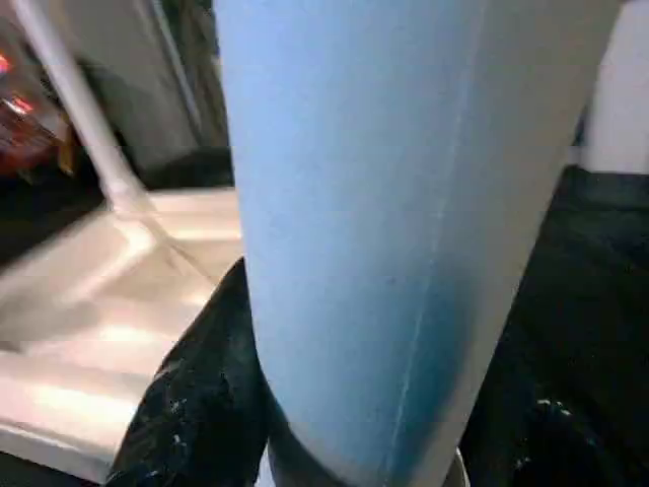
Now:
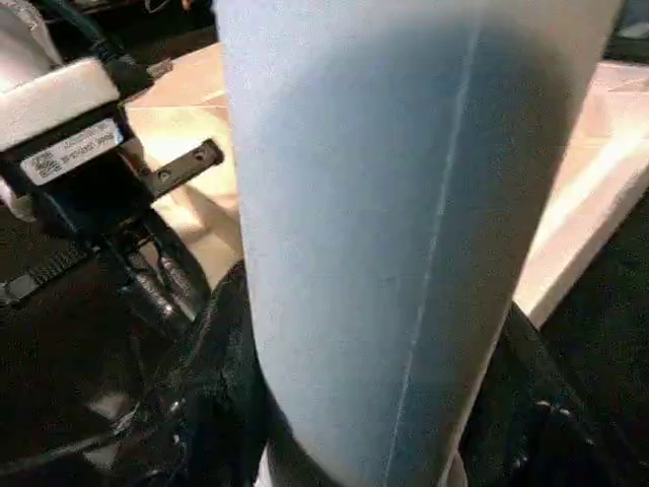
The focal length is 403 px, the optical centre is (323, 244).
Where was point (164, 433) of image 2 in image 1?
on the gripper
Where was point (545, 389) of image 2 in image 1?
on the gripper
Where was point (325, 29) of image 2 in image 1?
out of view
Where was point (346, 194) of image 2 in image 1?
out of view
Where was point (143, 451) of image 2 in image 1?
on the gripper
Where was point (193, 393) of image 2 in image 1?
on the gripper
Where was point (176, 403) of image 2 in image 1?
on the gripper
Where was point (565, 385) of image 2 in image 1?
on the gripper
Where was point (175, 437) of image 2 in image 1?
on the gripper
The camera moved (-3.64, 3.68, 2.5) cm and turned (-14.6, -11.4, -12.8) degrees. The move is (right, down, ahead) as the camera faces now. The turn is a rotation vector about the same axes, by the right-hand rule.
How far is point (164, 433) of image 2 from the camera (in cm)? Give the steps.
Match in image 1: it moves with the camera, so can't triangulate
Depth ~ 5.2 cm
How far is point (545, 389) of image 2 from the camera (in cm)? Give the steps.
Match in image 1: it moves with the camera, so can't triangulate
Depth ~ 6.1 cm
